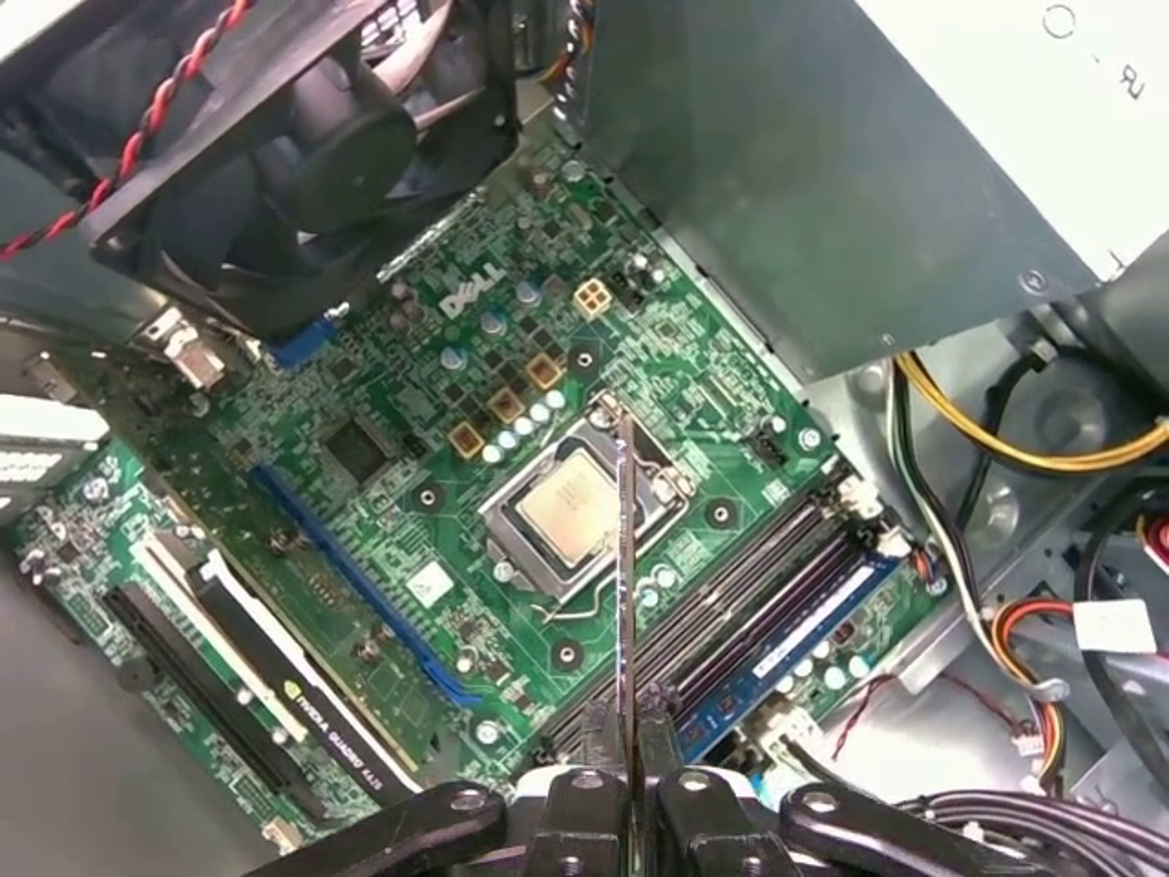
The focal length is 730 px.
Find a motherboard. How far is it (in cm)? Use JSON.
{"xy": [368, 475], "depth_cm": 25.7}
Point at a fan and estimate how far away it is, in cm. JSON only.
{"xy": [276, 148], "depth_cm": 14.8}
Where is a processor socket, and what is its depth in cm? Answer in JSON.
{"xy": [563, 503], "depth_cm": 25.7}
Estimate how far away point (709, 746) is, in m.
0.24
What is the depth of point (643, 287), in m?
0.27
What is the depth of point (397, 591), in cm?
25.7
